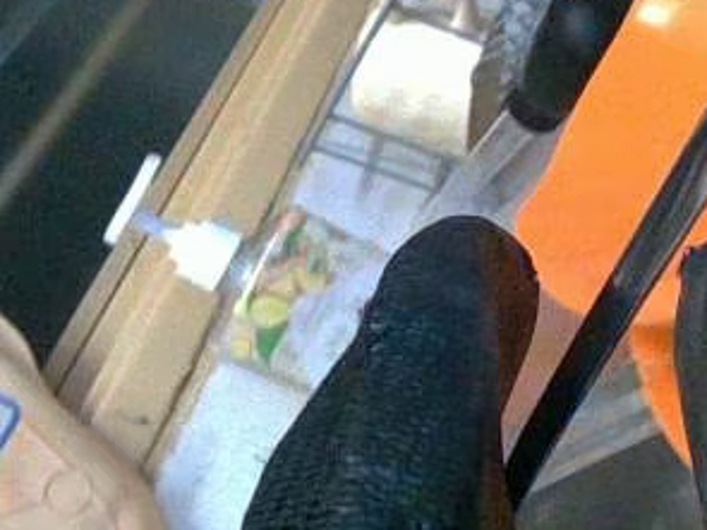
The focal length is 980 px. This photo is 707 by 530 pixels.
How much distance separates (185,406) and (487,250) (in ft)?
1.494

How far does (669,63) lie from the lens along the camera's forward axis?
26.5 cm

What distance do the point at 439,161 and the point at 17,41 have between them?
0.306 metres

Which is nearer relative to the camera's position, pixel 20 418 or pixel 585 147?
pixel 585 147

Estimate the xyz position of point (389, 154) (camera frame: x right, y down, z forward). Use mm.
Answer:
(22, -64, 564)

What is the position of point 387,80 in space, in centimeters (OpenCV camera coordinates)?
(1.9, -10.0, 52.4)

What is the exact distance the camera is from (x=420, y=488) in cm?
6.1

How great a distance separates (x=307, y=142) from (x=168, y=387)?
0.182 meters

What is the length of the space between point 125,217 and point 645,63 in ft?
0.823

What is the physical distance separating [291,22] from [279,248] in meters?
0.303

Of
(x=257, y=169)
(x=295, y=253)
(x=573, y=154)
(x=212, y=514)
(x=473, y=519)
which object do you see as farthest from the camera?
(x=257, y=169)

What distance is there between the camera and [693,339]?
3.41 inches

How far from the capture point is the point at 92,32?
2.249 ft

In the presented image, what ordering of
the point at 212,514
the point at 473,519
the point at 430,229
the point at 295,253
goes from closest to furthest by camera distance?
the point at 473,519 → the point at 430,229 → the point at 295,253 → the point at 212,514

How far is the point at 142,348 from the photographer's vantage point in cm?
53.6

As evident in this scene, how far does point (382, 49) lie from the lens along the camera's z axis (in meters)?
0.526

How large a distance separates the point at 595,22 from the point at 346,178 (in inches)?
9.51

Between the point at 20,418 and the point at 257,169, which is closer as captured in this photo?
the point at 20,418

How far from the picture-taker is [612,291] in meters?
0.092

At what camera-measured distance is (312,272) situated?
1.415 feet

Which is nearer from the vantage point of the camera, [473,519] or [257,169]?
[473,519]

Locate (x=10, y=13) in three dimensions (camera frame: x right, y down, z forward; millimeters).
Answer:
(-226, -169, 675)

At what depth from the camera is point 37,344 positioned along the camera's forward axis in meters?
0.573
